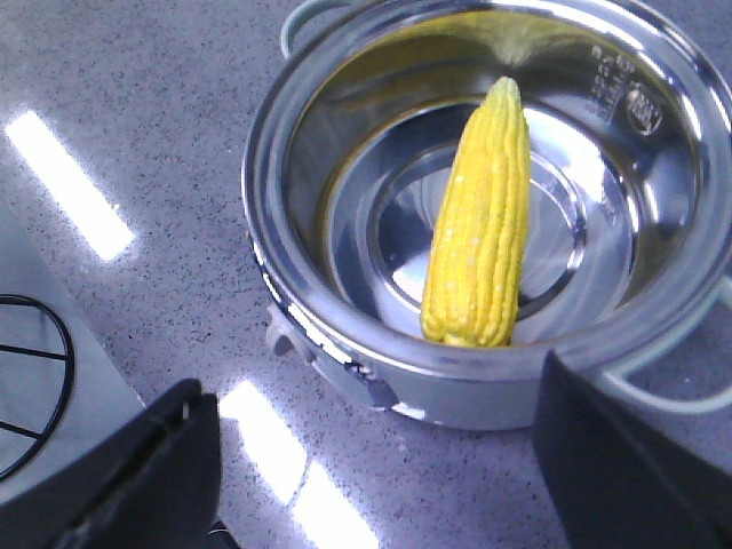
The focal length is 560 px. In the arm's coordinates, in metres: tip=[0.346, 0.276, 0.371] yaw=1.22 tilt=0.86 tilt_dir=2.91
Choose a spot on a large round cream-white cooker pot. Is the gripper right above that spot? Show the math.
Large round cream-white cooker pot: pixel (359, 122)
Where the gripper would land: (434, 515)
Error right in the image ≈ -0.027 m
Error up in the image ≈ 0.218 m
Image right, in the arm's axes = (cos(yaw), sin(yaw)) = (cos(1.22), sin(1.22)) = (0.344, 0.939)
Image up, in the arm's axes = (-sin(yaw), cos(yaw)) = (-0.939, 0.344)
Move = error right * image right + error up * image up = -0.027 * (0.344, 0.939) + 0.218 * (-0.939, 0.344) = (-0.214, 0.050) m
Target = tip + move = (0.346, 0.276) + (-0.214, 0.050) = (0.132, 0.326) m
Distance to move = sqrt((-0.214)^2 + 0.050^2) = 0.220 m
Lined up (within 0.02 m)? 0.220 >= 0.02, so no
